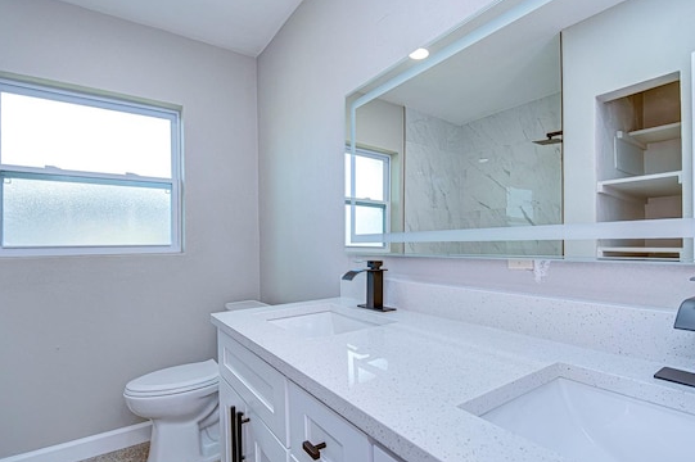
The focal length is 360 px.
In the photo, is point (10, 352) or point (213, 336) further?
point (213, 336)

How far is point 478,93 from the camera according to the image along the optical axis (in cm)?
109

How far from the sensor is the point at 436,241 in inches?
48.2

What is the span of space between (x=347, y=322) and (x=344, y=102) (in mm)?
1003

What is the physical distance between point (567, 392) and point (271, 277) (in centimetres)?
198

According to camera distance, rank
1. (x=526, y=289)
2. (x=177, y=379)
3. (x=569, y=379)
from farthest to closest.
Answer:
(x=177, y=379), (x=526, y=289), (x=569, y=379)

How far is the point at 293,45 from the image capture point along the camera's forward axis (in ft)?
7.08

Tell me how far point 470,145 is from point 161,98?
2.02 m

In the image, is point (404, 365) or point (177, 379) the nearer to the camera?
point (404, 365)

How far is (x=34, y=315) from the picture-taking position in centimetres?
195

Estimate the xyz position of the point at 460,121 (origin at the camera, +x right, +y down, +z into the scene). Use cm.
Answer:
(37, -35, 115)

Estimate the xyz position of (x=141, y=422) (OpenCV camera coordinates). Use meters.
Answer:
(-1.20, 1.13, 2.16)

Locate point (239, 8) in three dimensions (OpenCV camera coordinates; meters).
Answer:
(-0.61, -1.28, 2.12)

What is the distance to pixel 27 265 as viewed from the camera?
1.95 meters

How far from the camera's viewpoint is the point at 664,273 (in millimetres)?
687

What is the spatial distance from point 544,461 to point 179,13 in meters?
2.62

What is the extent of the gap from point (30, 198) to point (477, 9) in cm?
237

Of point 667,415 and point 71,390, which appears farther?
point 71,390

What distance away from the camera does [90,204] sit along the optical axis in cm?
219

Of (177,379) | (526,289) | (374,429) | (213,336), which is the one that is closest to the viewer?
(374,429)

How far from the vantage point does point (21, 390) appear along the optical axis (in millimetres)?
1914

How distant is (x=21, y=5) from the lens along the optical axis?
197 cm

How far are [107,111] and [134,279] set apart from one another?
1028 mm
